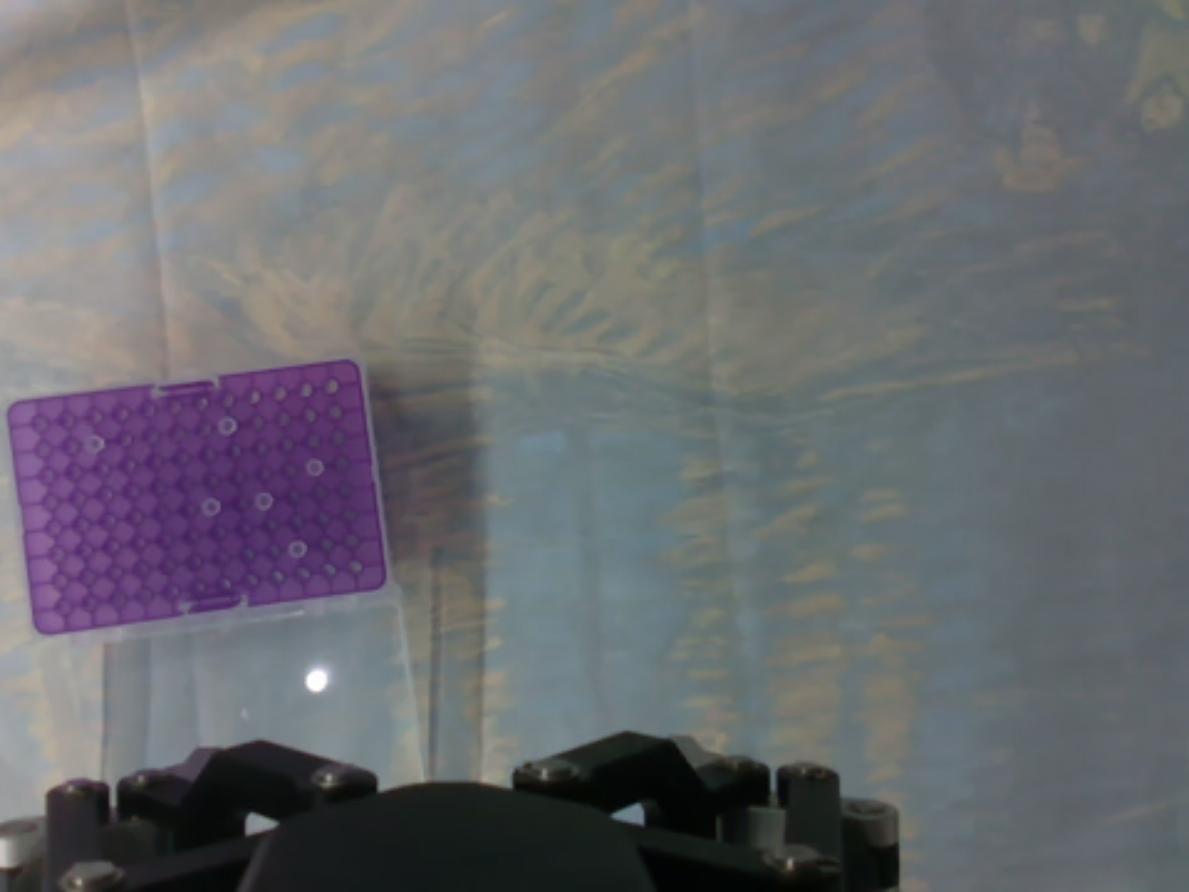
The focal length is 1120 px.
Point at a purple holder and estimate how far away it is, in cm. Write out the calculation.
Pixel: (196, 484)
Edges: (23, 519), (374, 475)
Size in pixels = sqrt((374 - 23)^2 + (519 - 475)^2) = 354 px
True size ≈ 11.8 cm
Distance from the camera = focal length * true size / size in pixels = 1120 * 11.8 / 354 = 37.3 cm
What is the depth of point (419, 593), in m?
0.424
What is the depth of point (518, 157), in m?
0.425
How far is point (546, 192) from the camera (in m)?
0.425
